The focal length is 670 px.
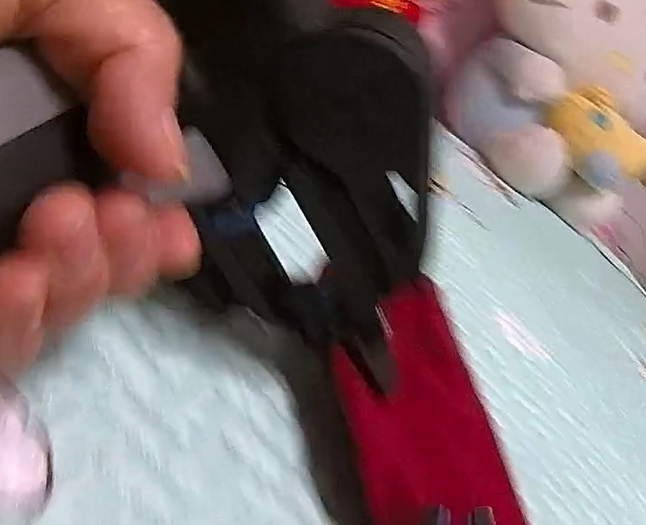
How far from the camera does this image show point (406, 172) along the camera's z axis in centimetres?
16.1

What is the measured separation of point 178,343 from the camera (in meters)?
0.225

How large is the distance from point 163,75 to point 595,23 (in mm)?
1093

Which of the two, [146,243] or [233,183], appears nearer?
[146,243]

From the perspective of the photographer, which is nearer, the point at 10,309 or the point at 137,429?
the point at 10,309

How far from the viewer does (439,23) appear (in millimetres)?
1176

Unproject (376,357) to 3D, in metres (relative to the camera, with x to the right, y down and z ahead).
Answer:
(0.017, 0.031, 0.217)

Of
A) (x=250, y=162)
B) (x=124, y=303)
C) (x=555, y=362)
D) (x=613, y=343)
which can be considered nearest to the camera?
(x=250, y=162)

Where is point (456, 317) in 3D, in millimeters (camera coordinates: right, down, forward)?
(85, 35, 417)

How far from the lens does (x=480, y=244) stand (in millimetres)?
610

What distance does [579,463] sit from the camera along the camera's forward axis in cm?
36.7

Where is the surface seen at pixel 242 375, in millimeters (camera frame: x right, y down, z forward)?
(-29, 39, 235)

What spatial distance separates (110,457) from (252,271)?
73 millimetres

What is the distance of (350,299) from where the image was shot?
20.7 cm

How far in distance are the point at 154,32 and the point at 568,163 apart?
1.046 metres

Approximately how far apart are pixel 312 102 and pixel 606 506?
30.5cm

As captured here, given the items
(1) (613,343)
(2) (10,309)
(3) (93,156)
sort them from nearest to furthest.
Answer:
(2) (10,309)
(3) (93,156)
(1) (613,343)

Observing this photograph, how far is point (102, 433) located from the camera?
0.174 meters

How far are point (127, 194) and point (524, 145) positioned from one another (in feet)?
3.257

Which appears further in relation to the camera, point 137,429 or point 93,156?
point 137,429

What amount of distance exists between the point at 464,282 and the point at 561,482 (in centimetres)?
19.1

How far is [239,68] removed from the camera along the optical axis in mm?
165

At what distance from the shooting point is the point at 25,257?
12.2 centimetres
